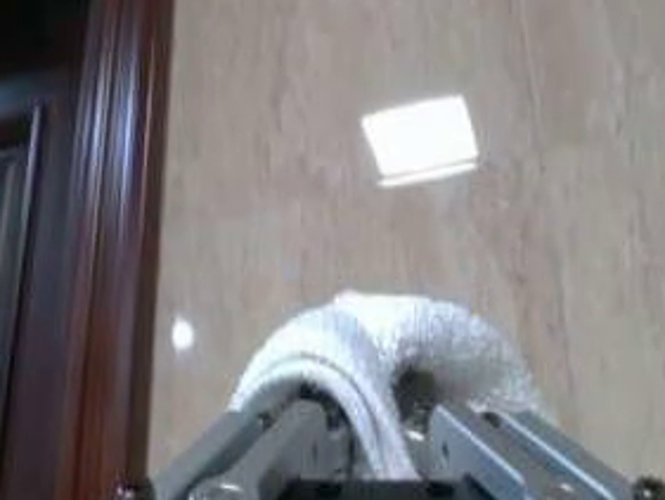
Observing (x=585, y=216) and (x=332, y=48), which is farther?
(x=332, y=48)

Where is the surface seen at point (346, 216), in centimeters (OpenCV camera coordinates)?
(0.9, -1.7, 48.1)

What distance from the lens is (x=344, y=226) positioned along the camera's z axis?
0.481 metres

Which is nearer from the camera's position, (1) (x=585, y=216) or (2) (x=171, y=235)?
(1) (x=585, y=216)

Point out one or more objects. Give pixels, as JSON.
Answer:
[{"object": "towel", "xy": [382, 354]}]

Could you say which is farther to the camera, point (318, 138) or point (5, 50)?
point (5, 50)

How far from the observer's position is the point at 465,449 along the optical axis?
0.525 ft

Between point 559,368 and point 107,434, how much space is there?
262 mm

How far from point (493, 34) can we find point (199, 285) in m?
0.224

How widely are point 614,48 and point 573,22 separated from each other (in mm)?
28

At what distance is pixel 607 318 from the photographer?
16.61 inches

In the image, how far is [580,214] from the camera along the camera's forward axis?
0.442 m

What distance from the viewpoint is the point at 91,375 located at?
485 millimetres

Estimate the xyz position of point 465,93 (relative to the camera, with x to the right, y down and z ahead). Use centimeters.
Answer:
(8.4, -7.5, 48.3)

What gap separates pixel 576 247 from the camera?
0.438m

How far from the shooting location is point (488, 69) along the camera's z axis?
1.583 feet

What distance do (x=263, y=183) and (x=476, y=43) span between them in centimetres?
15.4

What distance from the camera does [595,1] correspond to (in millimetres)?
475
